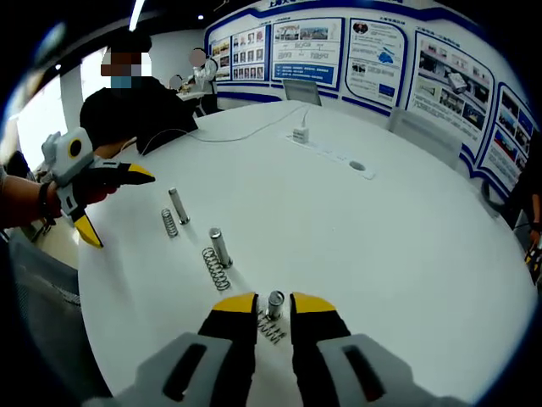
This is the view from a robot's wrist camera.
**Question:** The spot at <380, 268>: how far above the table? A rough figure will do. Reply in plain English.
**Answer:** Its height is 0 cm.

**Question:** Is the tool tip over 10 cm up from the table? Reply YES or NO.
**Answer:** NO

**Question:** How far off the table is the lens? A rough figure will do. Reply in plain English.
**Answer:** The camera is at 18 cm.

